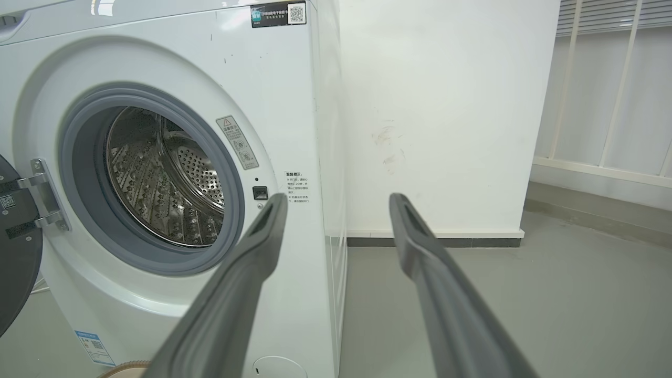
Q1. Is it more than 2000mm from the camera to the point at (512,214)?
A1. No

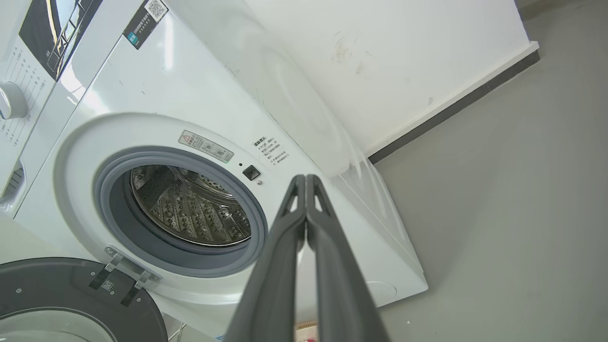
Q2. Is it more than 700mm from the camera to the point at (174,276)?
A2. No

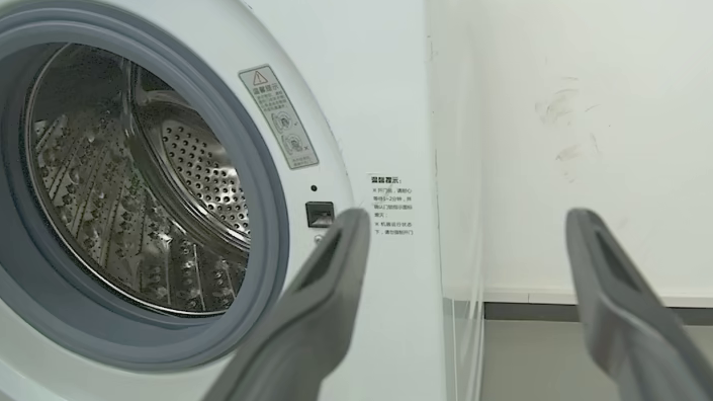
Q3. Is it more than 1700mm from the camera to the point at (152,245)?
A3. No

